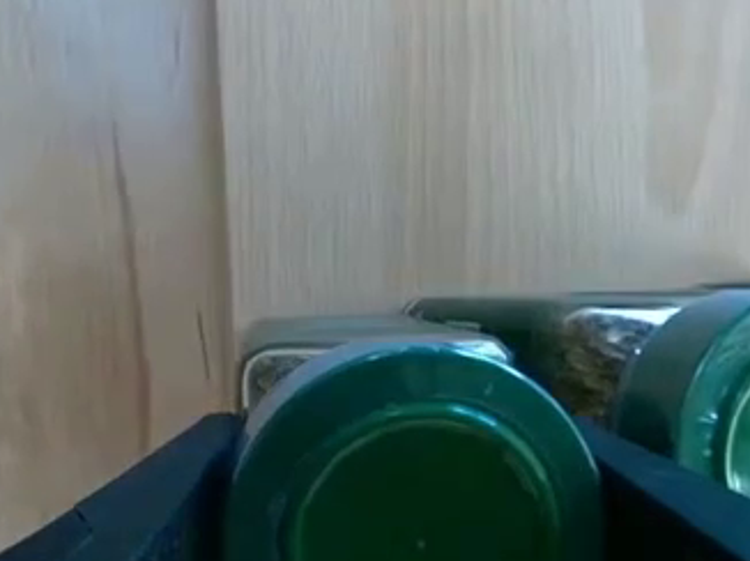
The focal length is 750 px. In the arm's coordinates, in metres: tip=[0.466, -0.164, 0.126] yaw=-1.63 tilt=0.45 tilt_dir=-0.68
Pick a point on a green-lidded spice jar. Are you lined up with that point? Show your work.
Green-lidded spice jar: pixel (410, 504)
Spot straight below the gripper: (398, 445)
Error right in the picture ≈ -0.008 m
Error up in the picture ≈ -0.001 m
Picture right, in the arm's axes = (cos(yaw), sin(yaw)) = (cos(-1.63), sin(-1.63)) = (-0.059, -0.998)
Picture up, in the arm's axes = (-sin(yaw), cos(yaw)) = (0.998, -0.059)
Move = error right · picture right + error up · picture up = -0.008 · (-0.059, -0.998) + (-0.001) · (0.998, -0.059) = (-0.001, 0.008) m
Target = tip + move = (0.466, -0.164) + (-0.001, 0.008) = (0.465, -0.156) m
Distance to move = √((-0.001)² + 0.008²) = 0.008 m
Lined up (within 0.02 m)? 0.008 < 0.02, so yes
